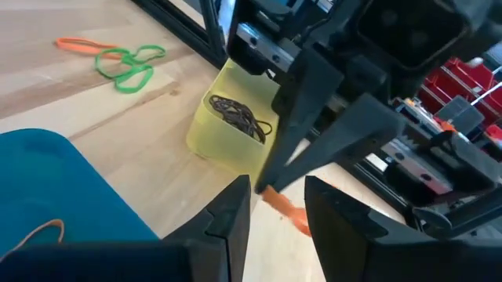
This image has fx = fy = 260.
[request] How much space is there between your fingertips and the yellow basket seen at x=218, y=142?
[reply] 19.0 centimeters
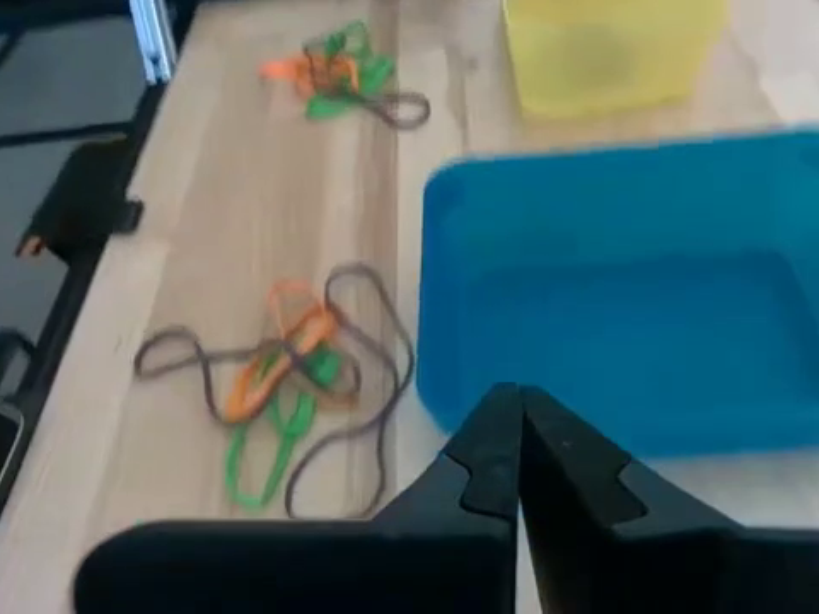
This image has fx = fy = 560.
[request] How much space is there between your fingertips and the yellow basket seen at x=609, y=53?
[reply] 27.8 centimeters
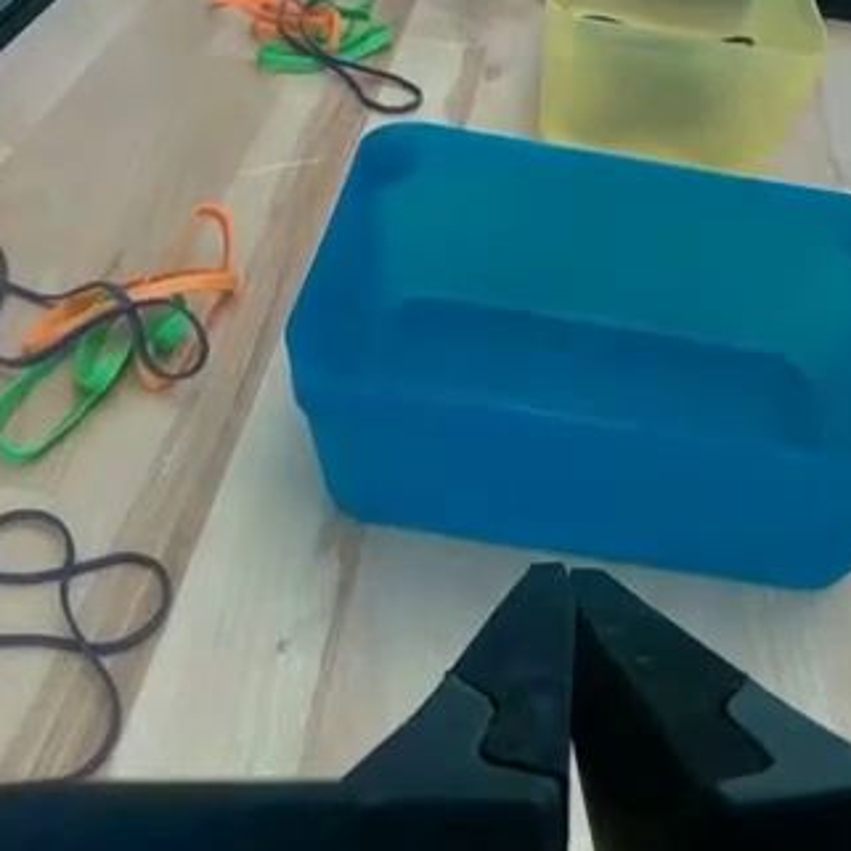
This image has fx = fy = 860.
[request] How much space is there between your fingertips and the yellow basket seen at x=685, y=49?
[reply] 32.6 centimeters
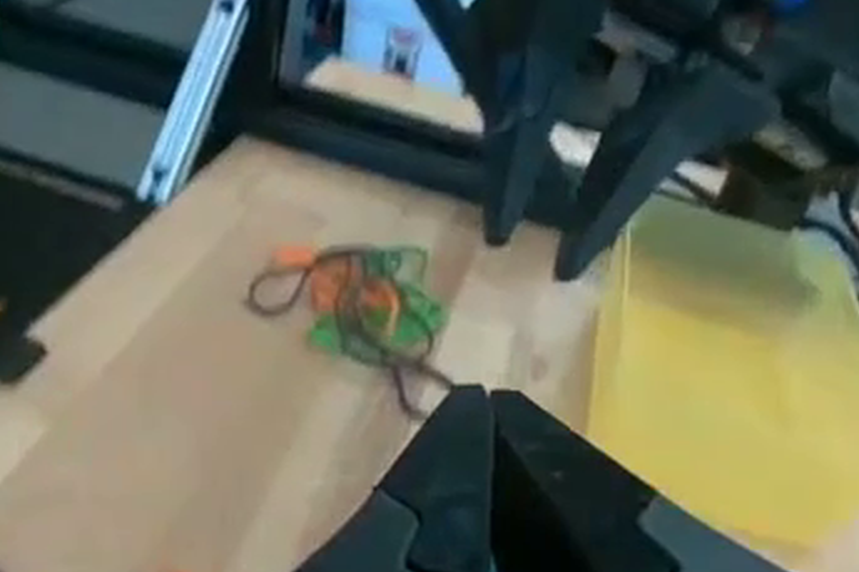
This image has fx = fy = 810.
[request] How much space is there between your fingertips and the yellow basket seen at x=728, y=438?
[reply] 25.5 centimeters
